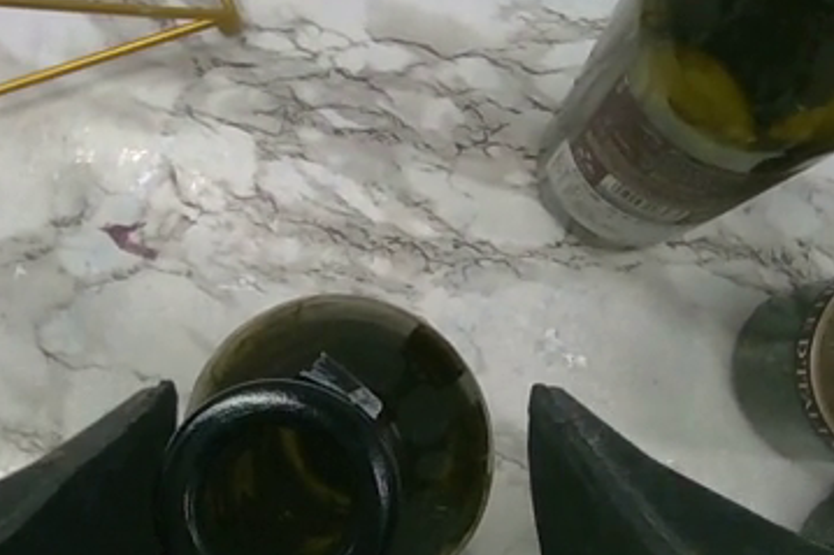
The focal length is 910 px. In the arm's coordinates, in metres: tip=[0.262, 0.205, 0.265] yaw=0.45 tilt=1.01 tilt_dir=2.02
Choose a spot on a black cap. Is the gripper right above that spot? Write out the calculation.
Black cap: at (263, 405)
Where the gripper would land: (350, 409)
Offset right in the picture ≈ -0.008 m
Offset up in the picture ≈ -0.001 m
Picture right, in the arm's axes = (cos(yaw), sin(yaw)) = (cos(0.45), sin(0.45)) = (0.900, 0.435)
Picture up, in the arm's axes = (-sin(yaw), cos(yaw)) = (-0.435, 0.900)
Move = offset right × picture right + offset up × picture up = -0.008 × (0.900, 0.435) + (-0.001) × (-0.435, 0.900) = (-0.007, -0.004) m
New position = tip + move = (0.262, 0.205) + (-0.007, -0.004) = (0.255, 0.201) m
Distance to move = √((-0.007)² + (-0.004)²) = 0.008 m
Lined up (within 0.02 m)? 0.008 < 0.02, so yes
